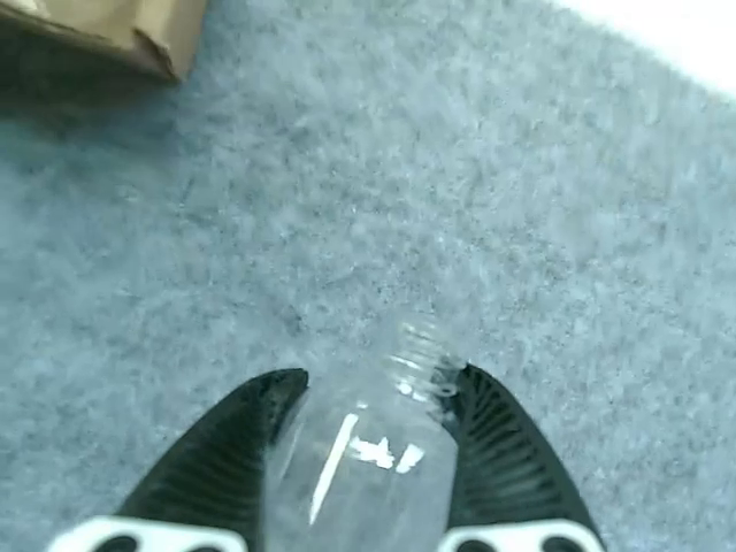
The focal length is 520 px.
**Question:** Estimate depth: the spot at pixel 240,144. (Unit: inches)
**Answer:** 5.8 in from the camera.

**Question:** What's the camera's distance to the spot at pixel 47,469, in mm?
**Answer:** 151 mm.

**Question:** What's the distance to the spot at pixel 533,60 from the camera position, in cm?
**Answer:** Roughly 15.9 cm.

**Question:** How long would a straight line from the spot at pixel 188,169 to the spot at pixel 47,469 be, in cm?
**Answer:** 9.6 cm or so.

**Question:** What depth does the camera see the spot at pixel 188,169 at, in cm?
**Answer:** Maybe 14.5 cm.

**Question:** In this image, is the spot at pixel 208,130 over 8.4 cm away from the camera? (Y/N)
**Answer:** Y

